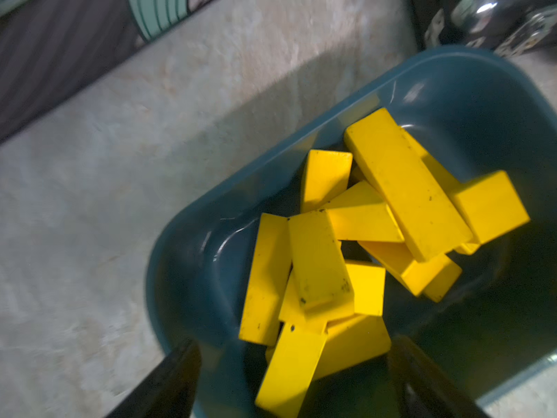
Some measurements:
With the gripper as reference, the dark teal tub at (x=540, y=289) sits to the right.
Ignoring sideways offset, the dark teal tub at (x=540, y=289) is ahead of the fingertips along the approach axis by 2.0 inches.
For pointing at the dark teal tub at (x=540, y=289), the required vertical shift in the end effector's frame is down.
